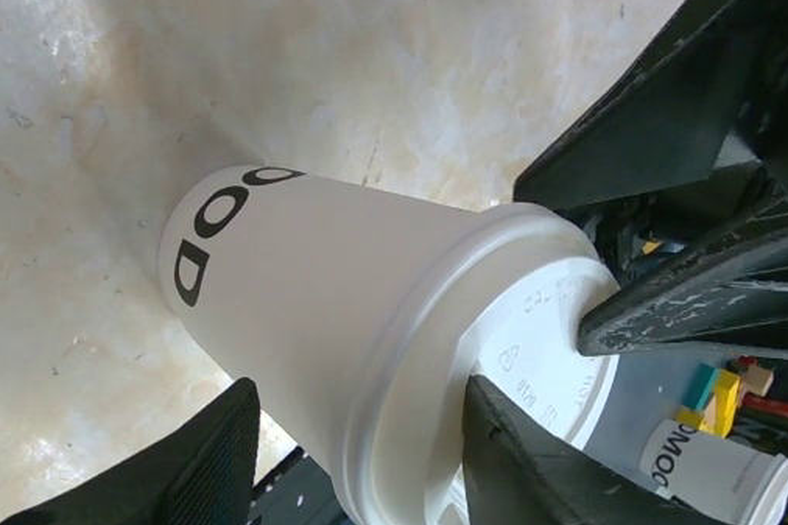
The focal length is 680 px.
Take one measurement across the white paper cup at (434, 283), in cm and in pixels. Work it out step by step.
Actual size ≈ 7.7 cm
Edges: (278, 421), (524, 204)
Apparent size = √((524 - 278)² + (421 - 204)²) = 328 px
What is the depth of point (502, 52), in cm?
29.9
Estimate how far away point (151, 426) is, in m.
0.239
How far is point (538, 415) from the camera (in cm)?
16.8
